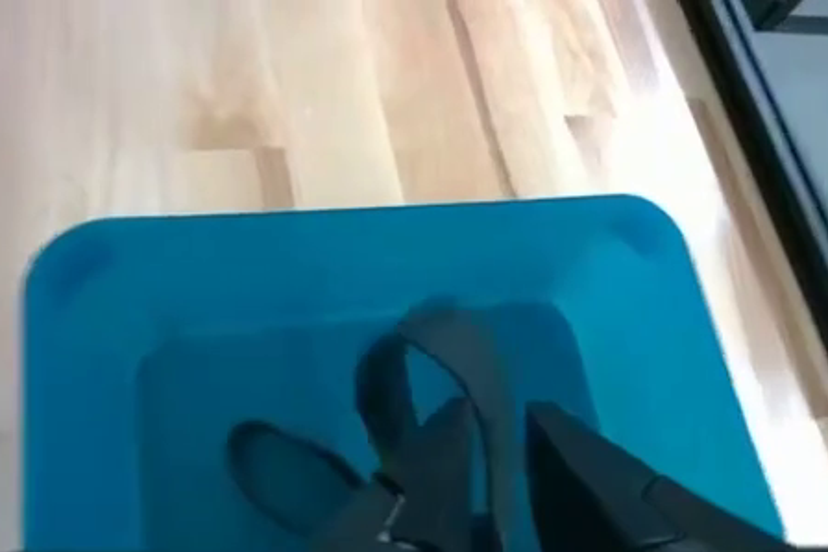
Input: Horizontal alignment with the blue bin seen at (85, 294) requires moving which way, left or right?
Output: left
Input: Along the gripper's forward direction, how far do the fingertips have left to the blue bin seen at (85, 294) in cm? Round it. Digits only.
Output: 5
